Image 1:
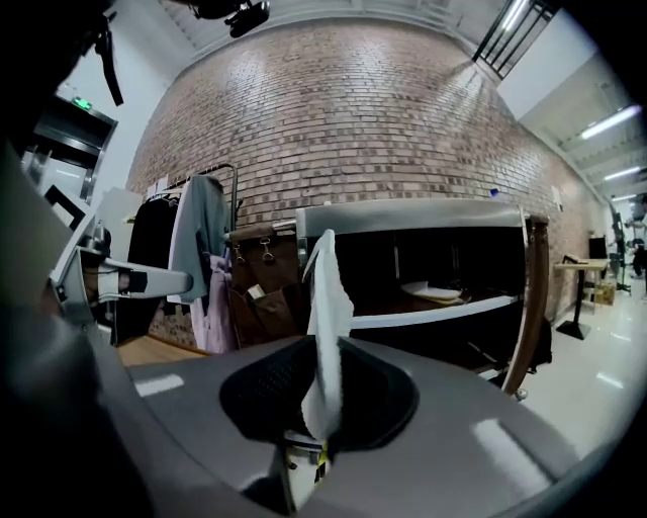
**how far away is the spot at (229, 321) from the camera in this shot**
The spot at (229, 321) sits about 562 mm away.

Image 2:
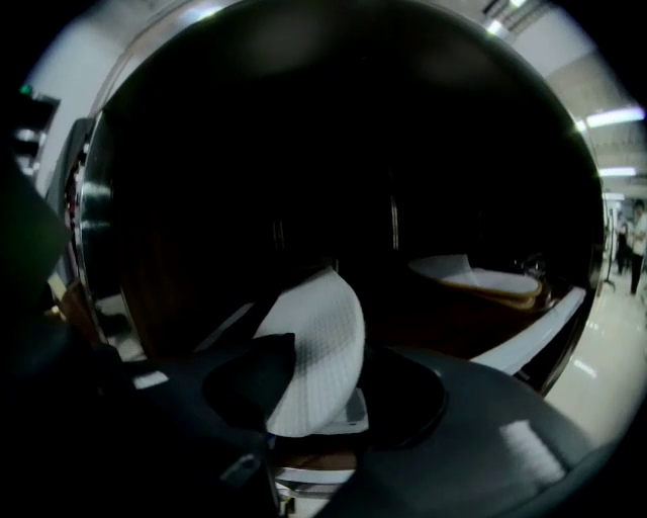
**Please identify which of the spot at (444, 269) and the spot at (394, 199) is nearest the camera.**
The spot at (444, 269) is closer.

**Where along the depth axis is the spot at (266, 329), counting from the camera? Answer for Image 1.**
About 406 mm from the camera.

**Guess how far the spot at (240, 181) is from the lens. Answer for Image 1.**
I'd estimate 897 mm.

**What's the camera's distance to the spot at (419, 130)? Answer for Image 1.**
Around 787 mm.

